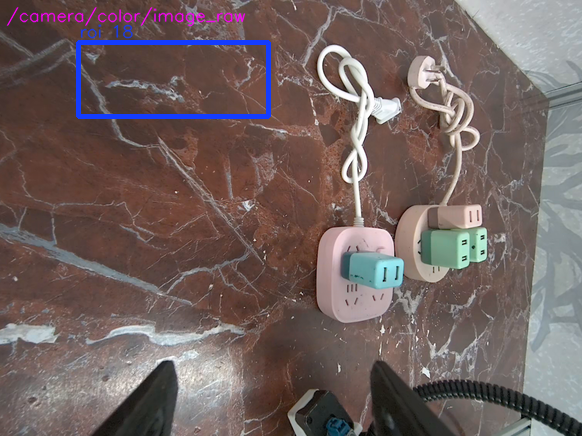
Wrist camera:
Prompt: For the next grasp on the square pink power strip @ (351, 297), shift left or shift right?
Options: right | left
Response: right

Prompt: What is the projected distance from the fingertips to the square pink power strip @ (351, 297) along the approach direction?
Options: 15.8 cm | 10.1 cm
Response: 15.8 cm

